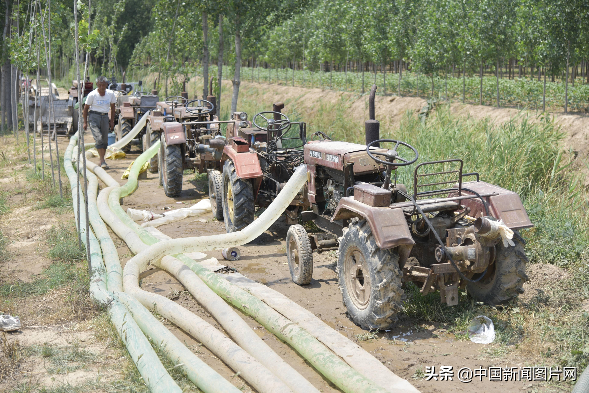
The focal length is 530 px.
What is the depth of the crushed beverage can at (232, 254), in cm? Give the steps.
Edges: (221, 254), (240, 254)
Real span: about 21.4 cm
Span in pixels = 240 - 221 = 19 px
Depth = focal length * real span / span in pixels = 530 * 21.4 / 19 = 596.9 cm
